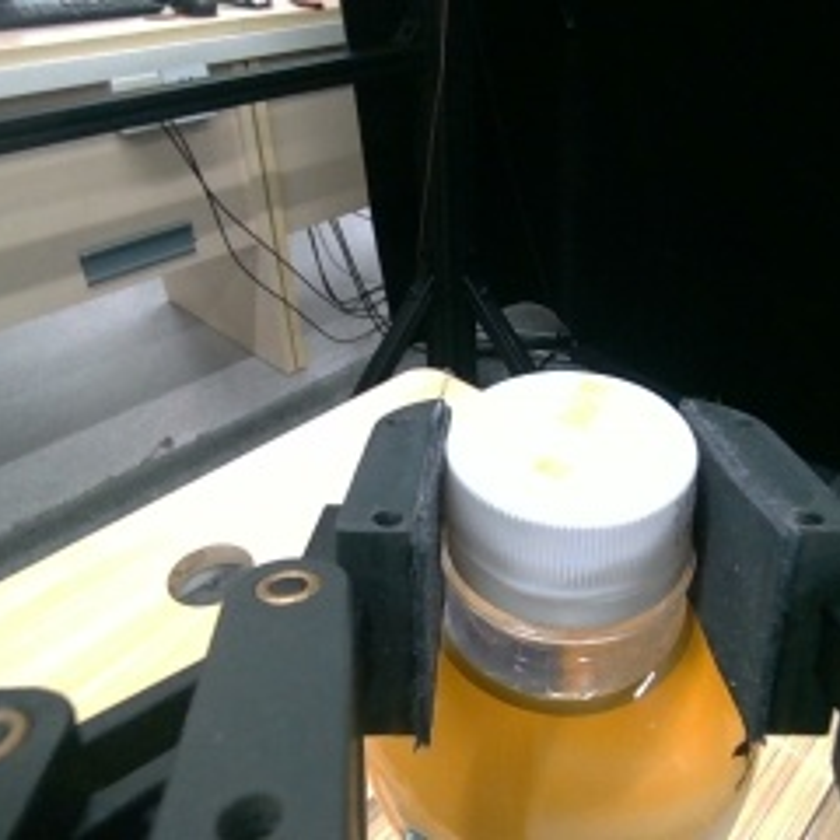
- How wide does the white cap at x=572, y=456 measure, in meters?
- approx. 0.027 meters
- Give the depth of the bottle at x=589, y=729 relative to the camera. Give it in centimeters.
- approx. 8.4 centimeters
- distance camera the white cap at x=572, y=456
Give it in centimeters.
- approx. 8.8 centimeters
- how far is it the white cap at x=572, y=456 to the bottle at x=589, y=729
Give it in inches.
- approx. 1.2 inches
